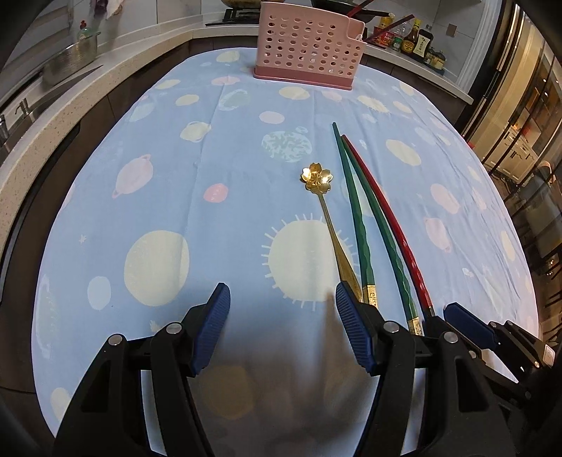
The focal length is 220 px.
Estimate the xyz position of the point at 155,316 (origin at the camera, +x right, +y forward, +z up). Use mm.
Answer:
(-78, 110, -55)

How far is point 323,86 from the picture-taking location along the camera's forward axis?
320mm

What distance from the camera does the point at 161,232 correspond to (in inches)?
5.50

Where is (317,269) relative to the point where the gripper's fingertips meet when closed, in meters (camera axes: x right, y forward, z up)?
(0.024, 0.012, 0.007)

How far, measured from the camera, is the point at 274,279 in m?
0.14

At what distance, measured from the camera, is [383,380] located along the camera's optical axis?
0.05m

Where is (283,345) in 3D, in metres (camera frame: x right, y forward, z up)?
(0.002, 0.114, -0.069)

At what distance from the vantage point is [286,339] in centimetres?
11.6

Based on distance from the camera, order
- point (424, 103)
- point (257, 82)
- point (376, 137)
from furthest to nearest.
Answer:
point (424, 103), point (257, 82), point (376, 137)

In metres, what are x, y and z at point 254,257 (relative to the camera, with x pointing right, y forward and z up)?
(-0.018, 0.141, -0.019)

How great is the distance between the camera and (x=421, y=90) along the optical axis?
677 mm

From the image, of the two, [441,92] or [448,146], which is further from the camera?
[441,92]

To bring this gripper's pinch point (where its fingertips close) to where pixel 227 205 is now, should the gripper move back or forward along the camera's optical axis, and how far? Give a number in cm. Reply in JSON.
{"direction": "forward", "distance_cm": 2.8}

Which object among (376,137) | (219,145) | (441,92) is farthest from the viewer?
(441,92)

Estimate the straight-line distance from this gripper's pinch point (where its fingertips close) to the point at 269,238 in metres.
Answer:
0.03

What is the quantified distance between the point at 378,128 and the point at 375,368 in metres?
0.29

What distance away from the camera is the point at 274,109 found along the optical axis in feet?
0.80

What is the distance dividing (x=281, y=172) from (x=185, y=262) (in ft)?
0.35

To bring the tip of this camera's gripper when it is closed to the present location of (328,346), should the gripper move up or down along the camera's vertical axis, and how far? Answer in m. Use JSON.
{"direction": "down", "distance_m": 0.038}

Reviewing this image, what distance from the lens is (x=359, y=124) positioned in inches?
10.08

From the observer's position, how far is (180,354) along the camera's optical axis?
0.210 ft

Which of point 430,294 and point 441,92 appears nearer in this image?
point 430,294

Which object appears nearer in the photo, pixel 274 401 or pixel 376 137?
pixel 274 401

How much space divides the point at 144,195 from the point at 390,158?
260 mm

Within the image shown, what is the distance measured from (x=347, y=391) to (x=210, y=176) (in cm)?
18.9

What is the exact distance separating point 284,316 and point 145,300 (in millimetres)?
90

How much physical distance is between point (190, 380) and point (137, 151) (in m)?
0.21
